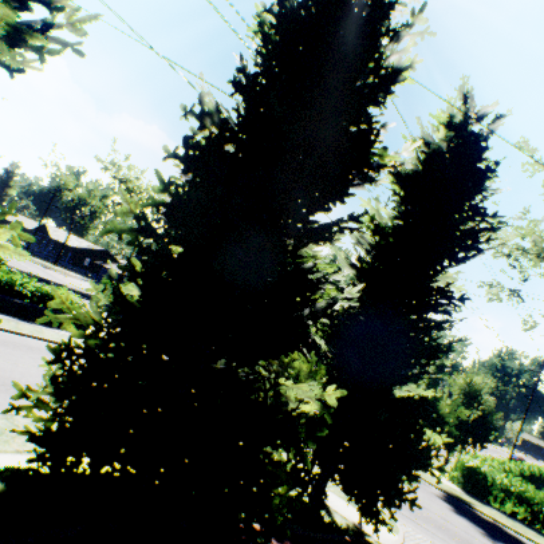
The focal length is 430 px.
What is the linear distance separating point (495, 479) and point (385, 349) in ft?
59.4

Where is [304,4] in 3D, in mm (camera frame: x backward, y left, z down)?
(-6645, -540, -3951)

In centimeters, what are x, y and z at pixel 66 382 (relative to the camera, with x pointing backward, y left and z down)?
(-543, 250, 139)

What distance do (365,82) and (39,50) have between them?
5363mm

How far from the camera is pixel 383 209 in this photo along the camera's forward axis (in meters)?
11.4

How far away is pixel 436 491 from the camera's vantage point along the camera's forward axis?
2019 cm

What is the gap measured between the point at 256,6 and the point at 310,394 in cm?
698

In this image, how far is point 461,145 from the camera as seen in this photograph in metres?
10.5

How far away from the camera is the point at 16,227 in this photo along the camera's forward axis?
201 inches

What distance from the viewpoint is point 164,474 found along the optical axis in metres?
6.66

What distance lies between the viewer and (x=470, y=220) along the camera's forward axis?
35.1ft

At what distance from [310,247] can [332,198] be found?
114 cm

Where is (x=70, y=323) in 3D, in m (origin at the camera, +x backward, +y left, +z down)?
(-6.98, 3.12, 0.84)

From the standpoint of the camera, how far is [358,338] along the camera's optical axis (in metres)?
9.62

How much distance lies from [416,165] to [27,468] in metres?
10.8

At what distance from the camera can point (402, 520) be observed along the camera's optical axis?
13.4 metres

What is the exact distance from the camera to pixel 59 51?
442cm

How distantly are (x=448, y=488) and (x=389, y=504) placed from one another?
51.3 ft
